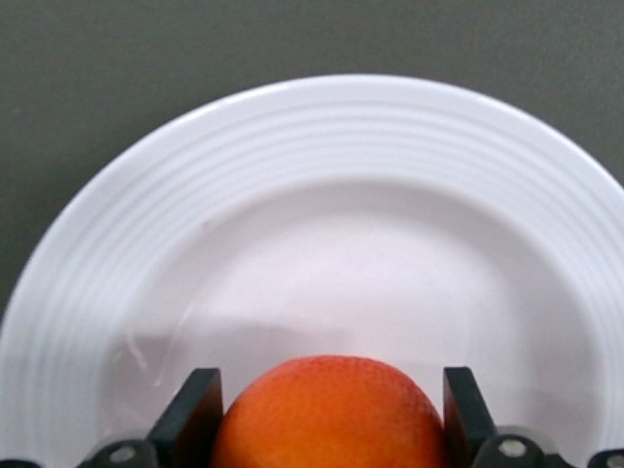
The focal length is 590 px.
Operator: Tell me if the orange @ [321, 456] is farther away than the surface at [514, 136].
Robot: No
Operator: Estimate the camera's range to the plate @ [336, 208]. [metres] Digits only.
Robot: 0.190
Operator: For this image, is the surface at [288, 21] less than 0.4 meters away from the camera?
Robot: Yes
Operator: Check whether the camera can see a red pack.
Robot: No
